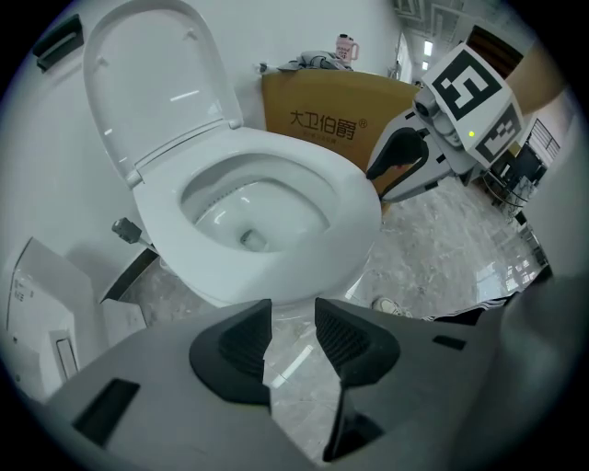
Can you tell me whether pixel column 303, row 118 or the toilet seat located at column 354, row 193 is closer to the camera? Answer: The closer one is the toilet seat located at column 354, row 193.
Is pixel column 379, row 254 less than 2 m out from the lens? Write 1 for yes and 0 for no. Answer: 1
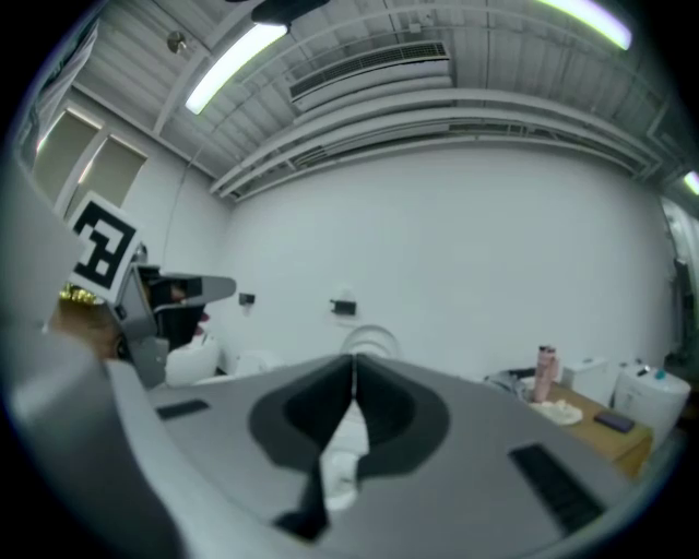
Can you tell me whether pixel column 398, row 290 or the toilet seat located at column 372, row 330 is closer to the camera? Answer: The closer one is the toilet seat located at column 372, row 330.
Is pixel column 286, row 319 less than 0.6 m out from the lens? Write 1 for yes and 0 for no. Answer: 0
